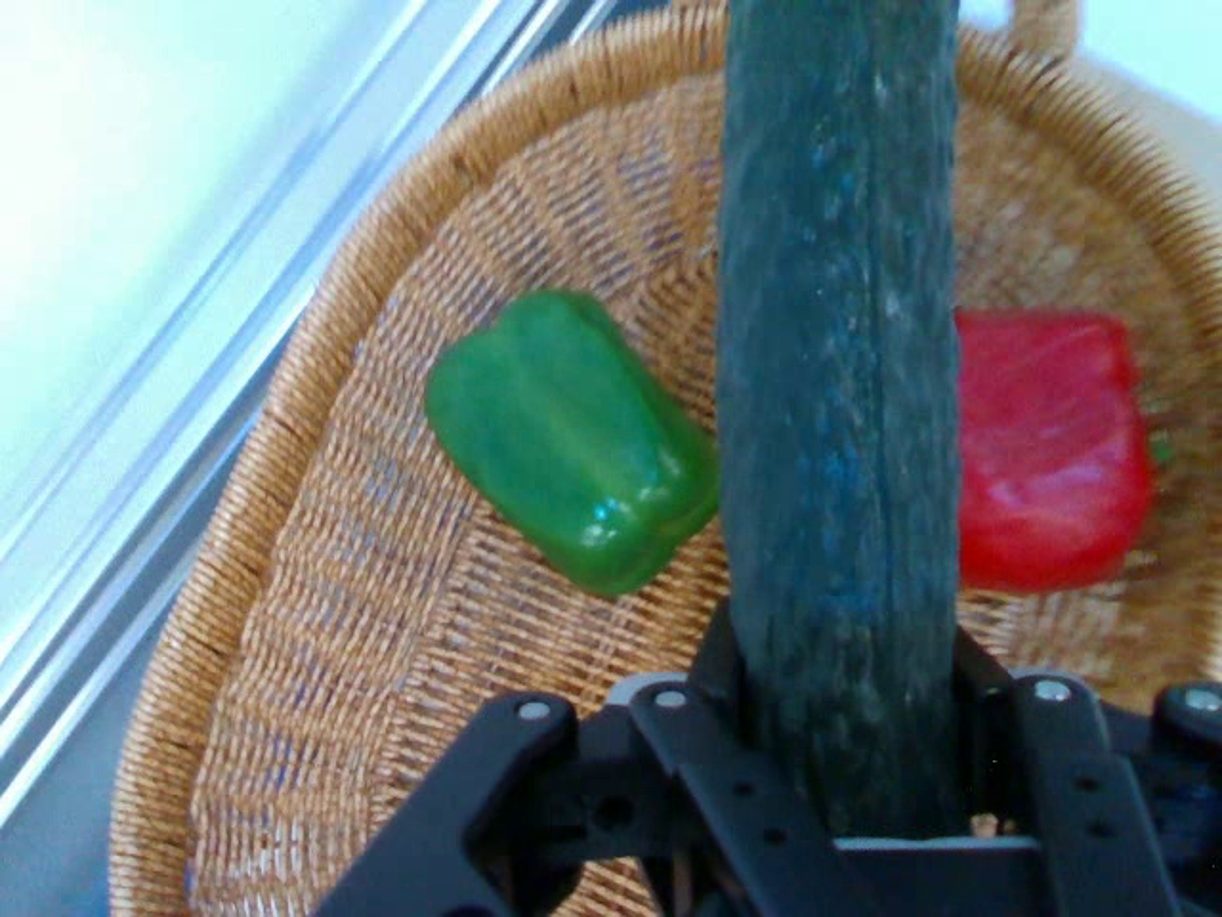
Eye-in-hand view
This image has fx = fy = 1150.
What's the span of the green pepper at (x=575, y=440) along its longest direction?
8.6 centimetres
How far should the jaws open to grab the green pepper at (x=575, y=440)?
5.9 centimetres
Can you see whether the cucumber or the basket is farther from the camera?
the basket
